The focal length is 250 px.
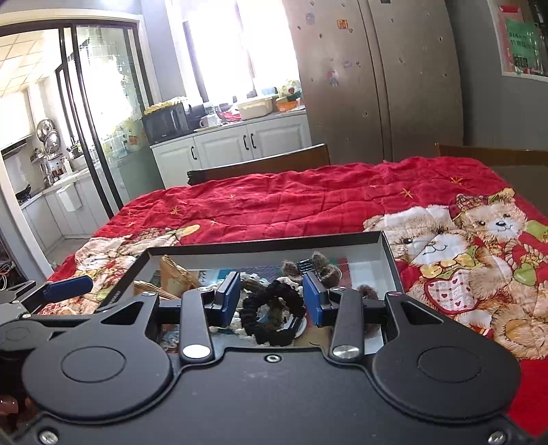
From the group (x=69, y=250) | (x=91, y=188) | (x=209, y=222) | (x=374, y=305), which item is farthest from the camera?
(x=69, y=250)

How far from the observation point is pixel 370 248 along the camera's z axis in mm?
274

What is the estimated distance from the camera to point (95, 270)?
390 mm

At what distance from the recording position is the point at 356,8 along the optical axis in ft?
3.055

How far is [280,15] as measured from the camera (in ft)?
5.394

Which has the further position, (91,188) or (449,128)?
(91,188)

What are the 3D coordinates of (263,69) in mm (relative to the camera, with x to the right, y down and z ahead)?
(-73, -1248, 1930)

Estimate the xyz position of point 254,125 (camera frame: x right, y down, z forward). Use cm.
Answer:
(-12.4, -64.1, 173.6)

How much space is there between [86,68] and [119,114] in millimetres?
547

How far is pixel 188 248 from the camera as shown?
0.328m

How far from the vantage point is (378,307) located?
0.084m

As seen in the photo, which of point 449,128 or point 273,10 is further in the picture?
point 273,10

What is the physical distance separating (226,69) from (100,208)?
185.7 centimetres

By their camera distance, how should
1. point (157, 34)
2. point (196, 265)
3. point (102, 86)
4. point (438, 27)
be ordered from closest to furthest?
point (196, 265) < point (438, 27) < point (102, 86) < point (157, 34)

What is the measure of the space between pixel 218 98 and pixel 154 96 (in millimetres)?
650

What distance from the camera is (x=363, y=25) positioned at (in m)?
0.974

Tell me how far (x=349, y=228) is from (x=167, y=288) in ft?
0.835

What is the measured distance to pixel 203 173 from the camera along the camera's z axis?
2.663ft

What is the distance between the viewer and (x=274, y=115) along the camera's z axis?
173.8 cm

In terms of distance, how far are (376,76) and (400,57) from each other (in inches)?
7.31

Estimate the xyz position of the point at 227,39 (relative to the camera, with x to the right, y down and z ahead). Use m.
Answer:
(-0.399, -1.568, 1.855)

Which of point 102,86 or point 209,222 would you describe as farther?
point 102,86

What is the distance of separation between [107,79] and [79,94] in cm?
39.9
